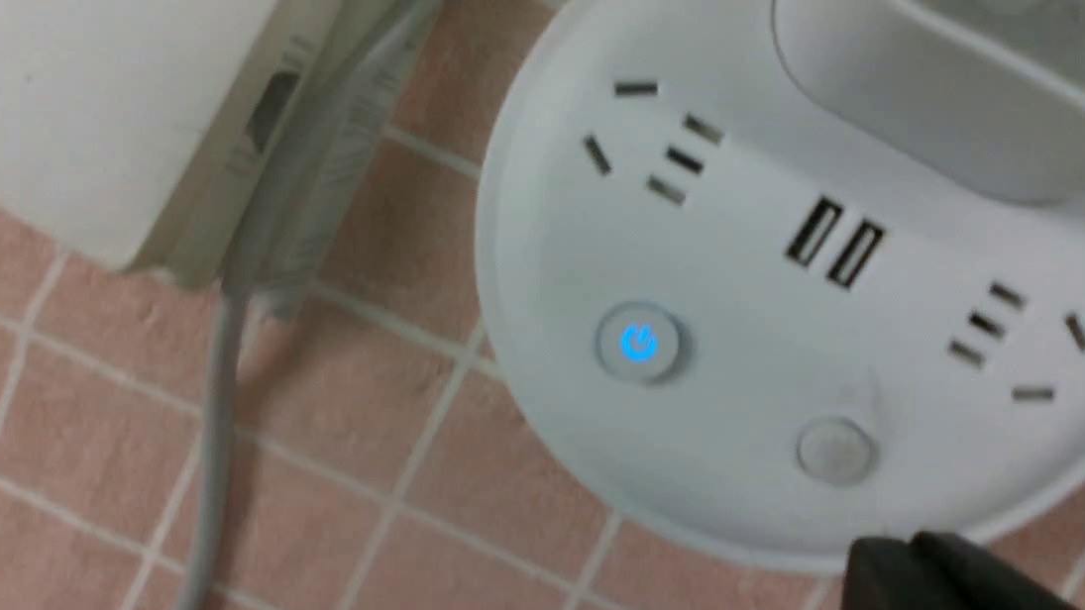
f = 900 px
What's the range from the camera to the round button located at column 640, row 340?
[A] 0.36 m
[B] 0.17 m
B
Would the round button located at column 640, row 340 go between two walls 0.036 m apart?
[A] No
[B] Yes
B
